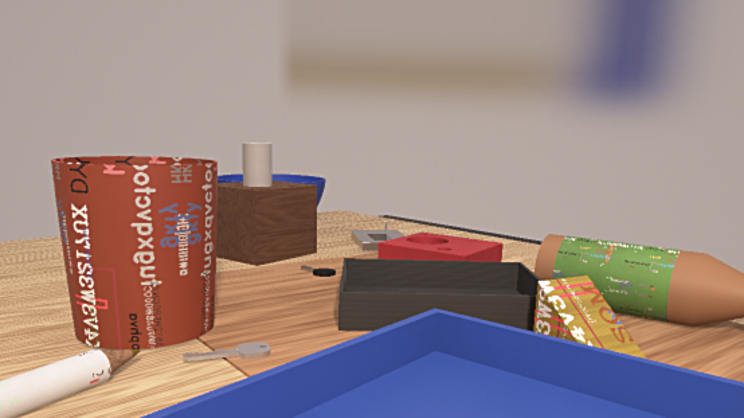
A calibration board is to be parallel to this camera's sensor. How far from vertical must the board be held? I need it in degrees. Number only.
7
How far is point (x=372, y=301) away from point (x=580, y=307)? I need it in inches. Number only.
5
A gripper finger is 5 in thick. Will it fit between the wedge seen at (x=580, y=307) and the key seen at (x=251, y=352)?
yes
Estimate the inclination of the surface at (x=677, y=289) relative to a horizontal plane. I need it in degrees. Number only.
82
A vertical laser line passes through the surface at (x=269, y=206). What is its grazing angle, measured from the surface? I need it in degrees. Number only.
0
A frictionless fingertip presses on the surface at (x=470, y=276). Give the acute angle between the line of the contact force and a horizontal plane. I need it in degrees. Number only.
0
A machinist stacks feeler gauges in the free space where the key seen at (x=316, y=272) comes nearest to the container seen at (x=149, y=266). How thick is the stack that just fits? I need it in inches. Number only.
6
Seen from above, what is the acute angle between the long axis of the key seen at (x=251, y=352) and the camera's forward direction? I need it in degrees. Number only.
69
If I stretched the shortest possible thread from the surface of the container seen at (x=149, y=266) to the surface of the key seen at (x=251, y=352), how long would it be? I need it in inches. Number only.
1
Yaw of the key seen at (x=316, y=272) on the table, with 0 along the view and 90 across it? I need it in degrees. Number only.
50
